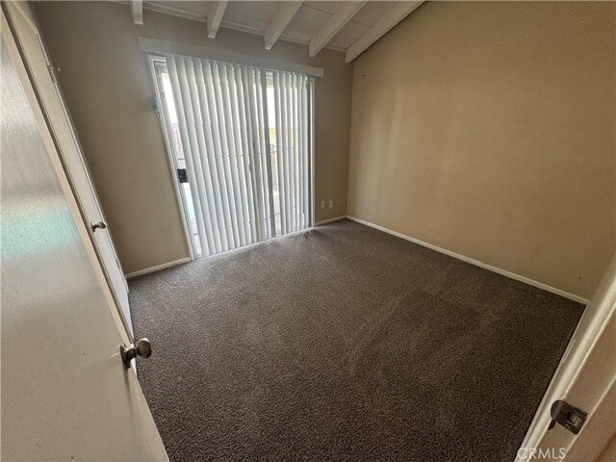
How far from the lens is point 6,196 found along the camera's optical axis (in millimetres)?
312

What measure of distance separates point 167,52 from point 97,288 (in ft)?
7.62

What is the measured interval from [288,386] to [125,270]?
2.07m

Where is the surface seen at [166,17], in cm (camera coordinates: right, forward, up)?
(-122, 207, 184)

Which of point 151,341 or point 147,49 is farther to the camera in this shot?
point 147,49

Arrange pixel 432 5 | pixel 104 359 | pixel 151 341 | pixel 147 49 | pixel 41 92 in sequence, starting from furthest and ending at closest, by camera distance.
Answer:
pixel 432 5
pixel 147 49
pixel 151 341
pixel 41 92
pixel 104 359

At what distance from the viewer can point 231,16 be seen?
224cm

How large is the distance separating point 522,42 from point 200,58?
283 centimetres

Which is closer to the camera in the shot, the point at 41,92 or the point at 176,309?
the point at 41,92

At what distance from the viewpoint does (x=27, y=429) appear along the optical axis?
256 mm

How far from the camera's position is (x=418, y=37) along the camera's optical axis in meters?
2.62

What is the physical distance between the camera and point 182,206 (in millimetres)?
2566

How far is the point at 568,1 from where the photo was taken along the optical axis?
5.90 ft

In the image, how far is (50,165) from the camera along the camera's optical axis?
1.97ft

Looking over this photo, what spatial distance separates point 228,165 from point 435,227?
258 cm

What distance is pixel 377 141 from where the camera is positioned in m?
3.32

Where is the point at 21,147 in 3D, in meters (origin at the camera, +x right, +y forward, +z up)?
(-0.50, 0.42, 0.14)

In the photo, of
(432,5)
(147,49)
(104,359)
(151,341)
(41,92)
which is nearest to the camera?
(104,359)

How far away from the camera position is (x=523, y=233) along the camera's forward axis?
2.32 m

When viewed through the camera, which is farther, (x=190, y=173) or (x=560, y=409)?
(x=190, y=173)

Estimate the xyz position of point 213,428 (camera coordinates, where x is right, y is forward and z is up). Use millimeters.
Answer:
(-483, 1224, -1009)

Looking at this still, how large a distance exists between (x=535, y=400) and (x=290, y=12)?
337 cm

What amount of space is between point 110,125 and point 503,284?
3898 millimetres
